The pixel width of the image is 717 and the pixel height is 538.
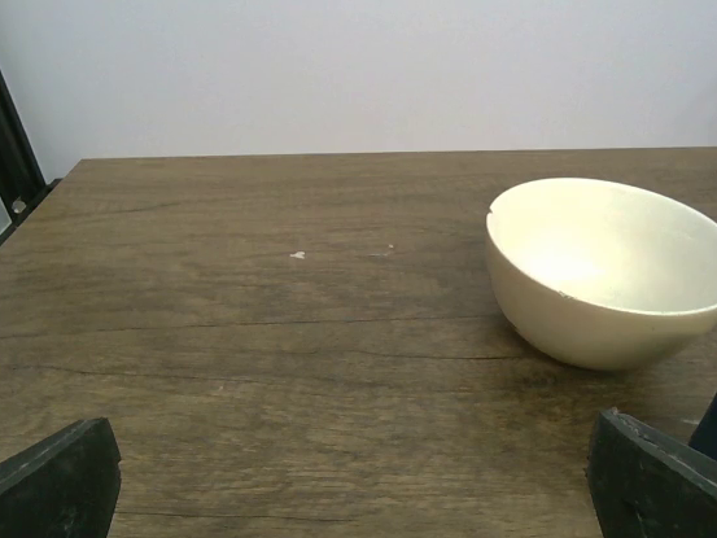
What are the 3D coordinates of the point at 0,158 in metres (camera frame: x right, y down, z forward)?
(-0.315, -0.097, 0.435)

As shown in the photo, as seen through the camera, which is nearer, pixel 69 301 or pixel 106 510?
pixel 106 510

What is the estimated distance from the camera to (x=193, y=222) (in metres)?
0.38

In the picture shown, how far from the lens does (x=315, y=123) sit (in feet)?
1.50

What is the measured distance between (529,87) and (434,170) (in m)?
0.11

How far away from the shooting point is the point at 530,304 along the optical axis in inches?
8.97

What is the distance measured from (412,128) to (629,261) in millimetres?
241

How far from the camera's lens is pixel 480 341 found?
278 millimetres

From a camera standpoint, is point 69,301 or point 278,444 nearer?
point 278,444

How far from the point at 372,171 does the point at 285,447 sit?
0.909 ft

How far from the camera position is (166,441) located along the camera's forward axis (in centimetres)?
22.7

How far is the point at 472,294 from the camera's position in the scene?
31.0 centimetres

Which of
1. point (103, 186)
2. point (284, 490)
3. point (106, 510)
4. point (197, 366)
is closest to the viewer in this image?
point (106, 510)

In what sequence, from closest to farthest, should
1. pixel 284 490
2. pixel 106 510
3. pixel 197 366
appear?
pixel 106 510 < pixel 284 490 < pixel 197 366

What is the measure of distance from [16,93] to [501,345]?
0.45 m

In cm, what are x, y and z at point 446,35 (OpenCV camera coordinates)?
(7.3, -19.3, 41.7)

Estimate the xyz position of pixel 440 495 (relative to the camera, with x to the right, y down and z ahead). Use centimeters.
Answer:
(3.3, 9.2, 20.8)

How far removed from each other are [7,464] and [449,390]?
20.5 cm

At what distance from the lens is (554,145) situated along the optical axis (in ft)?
1.58

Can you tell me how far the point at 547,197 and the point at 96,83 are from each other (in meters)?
0.38

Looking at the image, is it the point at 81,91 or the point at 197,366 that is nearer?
the point at 197,366

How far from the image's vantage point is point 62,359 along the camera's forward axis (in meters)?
0.27

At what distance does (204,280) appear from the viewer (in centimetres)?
32.0
